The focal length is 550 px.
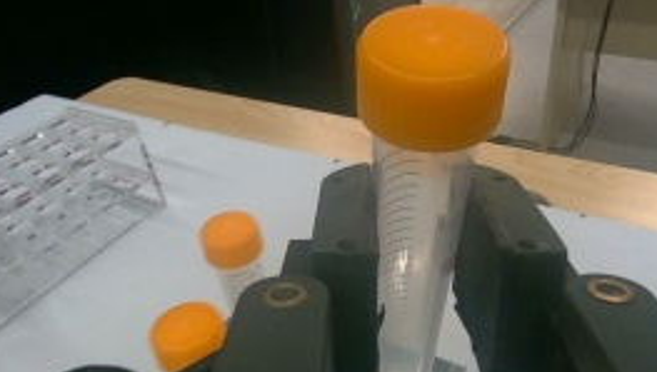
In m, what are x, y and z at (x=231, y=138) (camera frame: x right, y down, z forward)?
(-0.089, -0.044, 0.521)

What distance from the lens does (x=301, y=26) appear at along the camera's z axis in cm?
156.9

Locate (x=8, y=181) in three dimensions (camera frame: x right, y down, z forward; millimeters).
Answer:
(-205, -3, 369)

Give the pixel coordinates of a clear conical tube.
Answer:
(420, 255)

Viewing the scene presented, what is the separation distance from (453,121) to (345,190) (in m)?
0.031

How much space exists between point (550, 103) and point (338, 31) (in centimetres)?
66.4

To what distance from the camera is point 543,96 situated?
1.983 meters

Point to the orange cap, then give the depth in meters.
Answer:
(430, 73), 0.063 meters

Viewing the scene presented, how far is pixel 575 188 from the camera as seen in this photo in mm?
425

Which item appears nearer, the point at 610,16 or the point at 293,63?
the point at 610,16

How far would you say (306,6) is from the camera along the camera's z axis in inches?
60.78

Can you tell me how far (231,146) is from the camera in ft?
1.671

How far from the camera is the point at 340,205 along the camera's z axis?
3.45 inches

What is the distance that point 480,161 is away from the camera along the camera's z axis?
477mm

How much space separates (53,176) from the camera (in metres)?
0.368

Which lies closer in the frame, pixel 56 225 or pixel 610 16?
pixel 56 225

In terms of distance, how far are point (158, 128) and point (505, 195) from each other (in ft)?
1.677

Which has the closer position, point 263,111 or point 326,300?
point 326,300

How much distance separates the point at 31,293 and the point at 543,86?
6.607 ft
